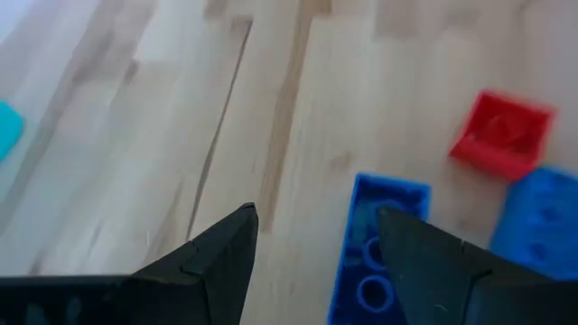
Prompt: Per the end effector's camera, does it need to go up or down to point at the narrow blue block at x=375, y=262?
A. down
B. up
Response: A

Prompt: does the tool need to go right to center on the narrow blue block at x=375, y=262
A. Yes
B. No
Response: A

